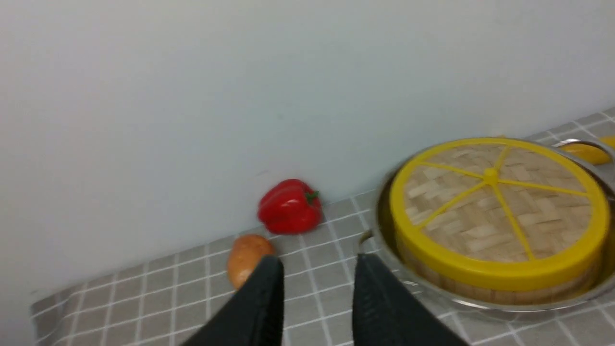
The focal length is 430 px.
<question>What's nearer the camera in this picture, the spot at pixel <373, 328> or the spot at pixel <217, 79>?
1: the spot at pixel <373, 328>
2: the spot at pixel <217, 79></question>
<answer>1</answer>
<question>Estimate the distance between the camera and the spot at pixel <344, 44>.
1: 0.105 m
2: 0.181 m
3: 0.538 m
4: 0.312 m</question>
<answer>3</answer>
<question>the spot at pixel <156, 274> further from lens than the spot at pixel <473, 166>
1: No
2: Yes</question>
<answer>2</answer>
<question>Which has the larger distance to the camera, the spot at pixel <383, 265> or the spot at pixel <78, 86>?
1: the spot at pixel <383, 265>
2: the spot at pixel <78, 86></question>
<answer>2</answer>
<question>Distance, the spot at pixel <78, 86> to the spot at pixel <344, 44>?
1: 0.127 m
2: 0.199 m
3: 0.080 m
4: 0.314 m</question>
<answer>4</answer>
<question>What distance separates the spot at pixel <373, 328> from the spot at pixel <156, 274>?
1: 0.082 m
2: 0.307 m
3: 0.158 m
4: 0.597 m</question>
<answer>4</answer>
